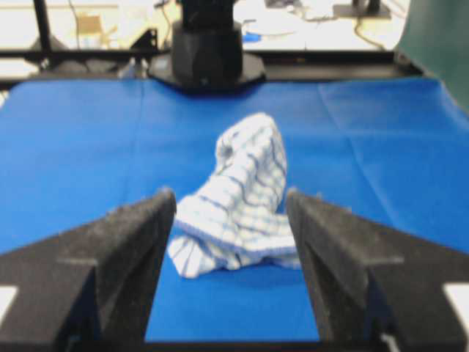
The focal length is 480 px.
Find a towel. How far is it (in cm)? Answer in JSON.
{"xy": [229, 221], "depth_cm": 40.1}
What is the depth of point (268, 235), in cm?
42.4
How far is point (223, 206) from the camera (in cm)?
39.6
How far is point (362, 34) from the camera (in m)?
1.22
